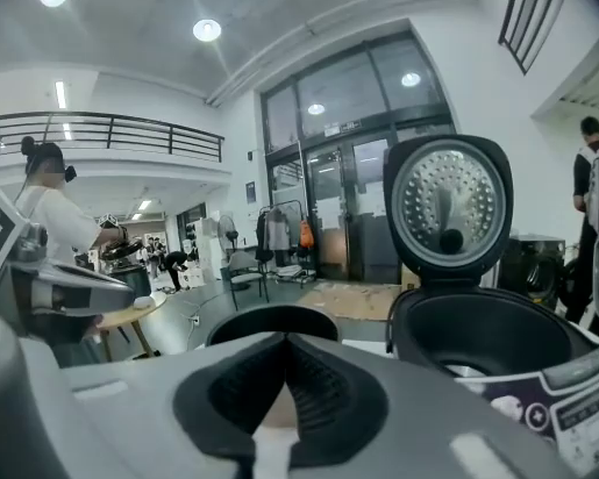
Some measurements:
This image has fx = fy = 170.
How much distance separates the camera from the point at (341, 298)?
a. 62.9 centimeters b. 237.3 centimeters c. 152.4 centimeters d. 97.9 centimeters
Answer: b
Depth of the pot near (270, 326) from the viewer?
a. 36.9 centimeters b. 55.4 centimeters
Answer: a
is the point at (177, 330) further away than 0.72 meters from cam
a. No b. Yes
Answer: b
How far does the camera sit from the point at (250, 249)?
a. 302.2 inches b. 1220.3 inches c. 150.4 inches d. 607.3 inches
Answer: c
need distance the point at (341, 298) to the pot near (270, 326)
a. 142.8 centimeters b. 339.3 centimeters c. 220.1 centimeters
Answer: c
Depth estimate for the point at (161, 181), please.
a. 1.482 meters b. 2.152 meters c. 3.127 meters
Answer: c
